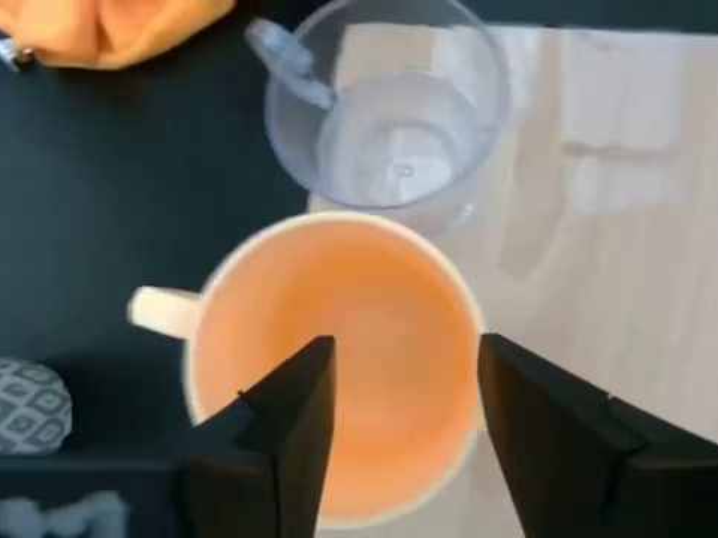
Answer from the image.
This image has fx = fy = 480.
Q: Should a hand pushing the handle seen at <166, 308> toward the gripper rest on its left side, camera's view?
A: yes
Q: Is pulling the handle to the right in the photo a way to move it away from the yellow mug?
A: no
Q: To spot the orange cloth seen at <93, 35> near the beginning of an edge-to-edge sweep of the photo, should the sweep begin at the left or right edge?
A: left
